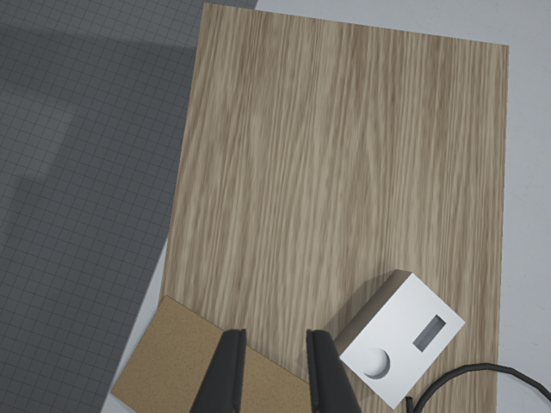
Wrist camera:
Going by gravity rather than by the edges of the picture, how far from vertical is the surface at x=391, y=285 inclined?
0°.
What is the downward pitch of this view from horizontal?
83°.
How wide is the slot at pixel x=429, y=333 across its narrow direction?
1.3 centimetres.
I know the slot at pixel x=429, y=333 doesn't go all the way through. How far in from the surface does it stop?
1.5 centimetres.
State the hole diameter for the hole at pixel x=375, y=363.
2.9 centimetres.
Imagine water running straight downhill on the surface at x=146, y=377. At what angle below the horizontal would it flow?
12°.
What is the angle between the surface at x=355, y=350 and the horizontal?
0°.
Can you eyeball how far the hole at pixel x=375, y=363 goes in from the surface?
0.9 centimetres.
